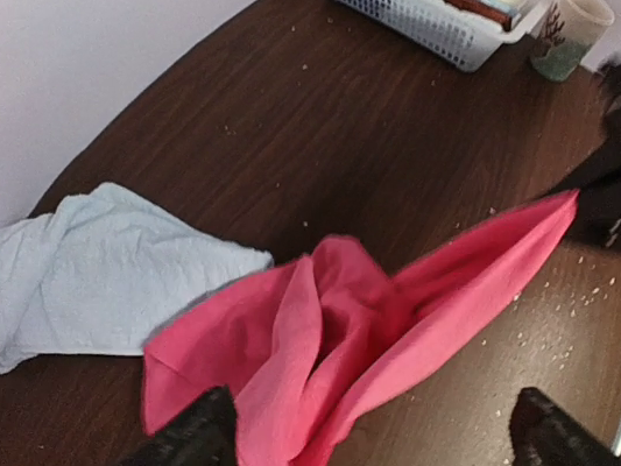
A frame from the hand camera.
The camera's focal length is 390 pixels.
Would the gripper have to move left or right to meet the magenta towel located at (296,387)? left
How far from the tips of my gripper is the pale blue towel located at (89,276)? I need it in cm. 32.3 centimetres
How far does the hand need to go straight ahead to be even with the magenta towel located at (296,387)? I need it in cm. 8.0 centimetres
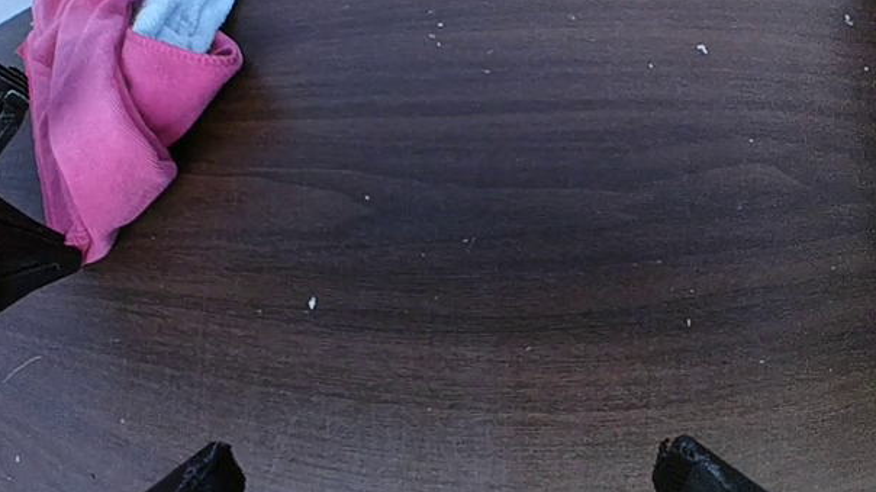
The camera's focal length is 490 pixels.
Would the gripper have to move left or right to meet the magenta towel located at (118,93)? left
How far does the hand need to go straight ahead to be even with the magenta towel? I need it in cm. 13.3 centimetres
